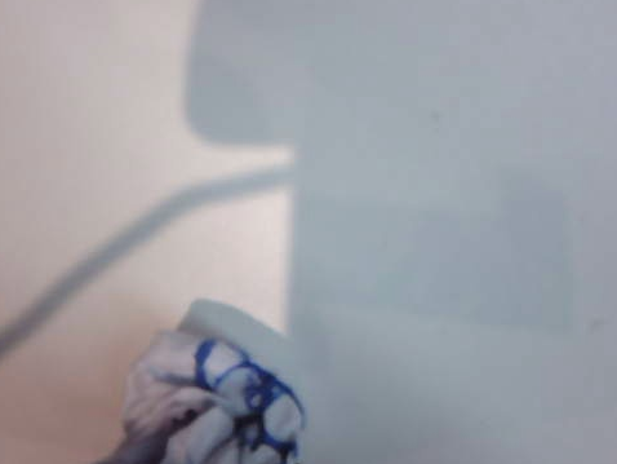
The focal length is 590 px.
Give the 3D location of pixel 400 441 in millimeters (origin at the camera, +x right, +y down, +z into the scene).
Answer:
(17, 38, 104)

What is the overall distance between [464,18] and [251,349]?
0.216 feet

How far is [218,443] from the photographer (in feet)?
0.284

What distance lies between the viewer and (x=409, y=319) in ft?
0.330

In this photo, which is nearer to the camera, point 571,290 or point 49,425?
point 571,290

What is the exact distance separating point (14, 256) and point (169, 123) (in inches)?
1.57

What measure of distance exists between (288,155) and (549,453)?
0.224 ft

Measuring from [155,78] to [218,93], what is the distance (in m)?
0.011

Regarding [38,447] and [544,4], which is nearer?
[544,4]

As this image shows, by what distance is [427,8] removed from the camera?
93 mm

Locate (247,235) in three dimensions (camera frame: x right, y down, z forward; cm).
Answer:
(-1.1, 0.1, 10.4)

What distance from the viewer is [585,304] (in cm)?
9.5

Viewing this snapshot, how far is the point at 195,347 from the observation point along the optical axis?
9.5 centimetres

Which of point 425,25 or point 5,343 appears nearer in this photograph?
point 425,25

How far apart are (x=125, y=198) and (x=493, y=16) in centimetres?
6.8

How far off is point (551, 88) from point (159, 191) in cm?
6.7

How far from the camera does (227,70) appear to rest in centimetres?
10.0

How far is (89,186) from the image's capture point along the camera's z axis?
107mm

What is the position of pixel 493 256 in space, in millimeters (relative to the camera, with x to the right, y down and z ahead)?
(31, 4, 97)

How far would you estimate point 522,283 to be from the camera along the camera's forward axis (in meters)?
0.097

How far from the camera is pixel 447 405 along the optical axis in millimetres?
102
